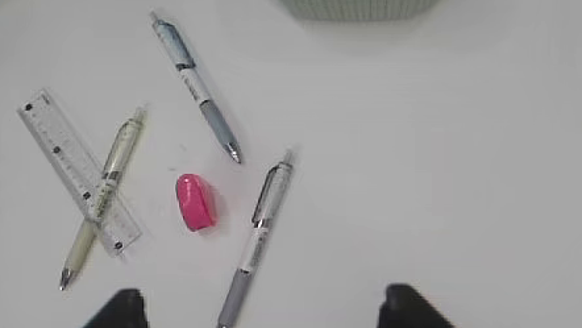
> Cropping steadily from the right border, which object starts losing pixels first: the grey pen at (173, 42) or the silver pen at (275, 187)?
the silver pen
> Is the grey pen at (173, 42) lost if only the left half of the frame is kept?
no
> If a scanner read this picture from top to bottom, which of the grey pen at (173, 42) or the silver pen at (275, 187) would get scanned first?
the grey pen
